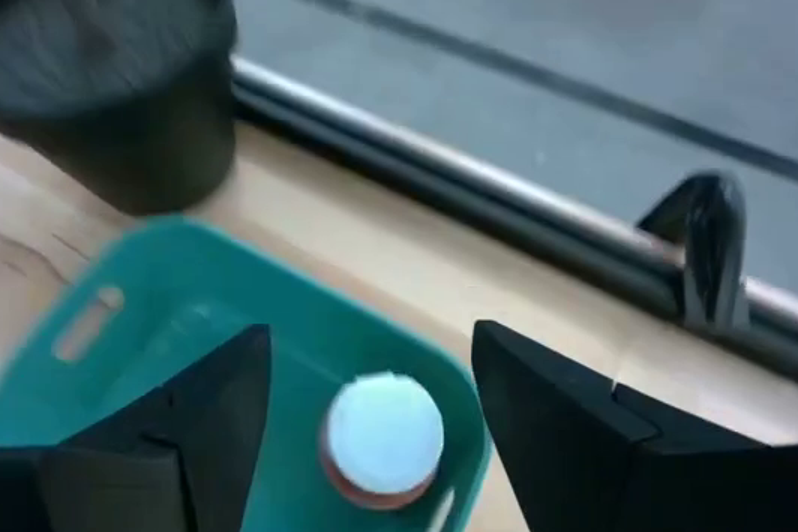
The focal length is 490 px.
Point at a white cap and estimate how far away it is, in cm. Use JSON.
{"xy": [384, 421], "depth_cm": 11.3}
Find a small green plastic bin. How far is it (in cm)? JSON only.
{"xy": [204, 286], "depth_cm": 22.3}
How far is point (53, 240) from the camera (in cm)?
26.0
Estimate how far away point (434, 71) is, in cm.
132.4
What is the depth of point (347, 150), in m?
0.26
